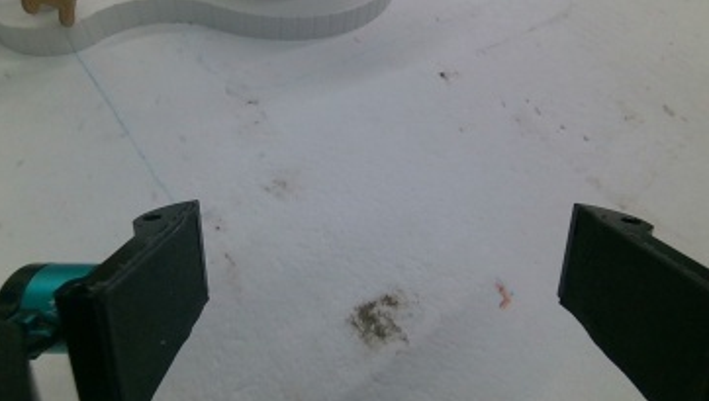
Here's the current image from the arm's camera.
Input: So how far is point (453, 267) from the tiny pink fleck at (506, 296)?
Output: 0.025 m
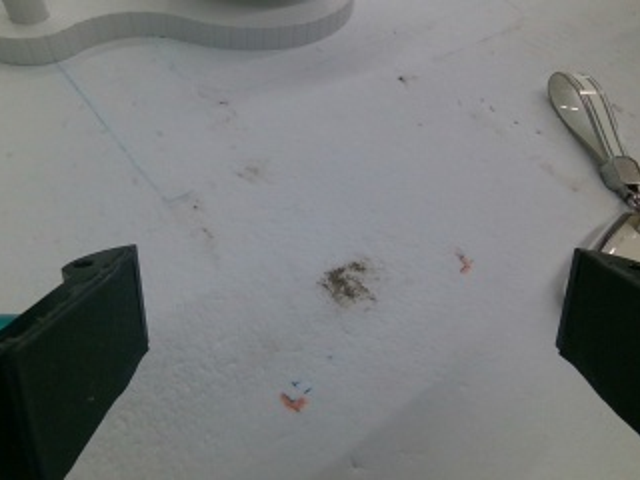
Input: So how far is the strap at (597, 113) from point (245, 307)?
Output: 0.228 m
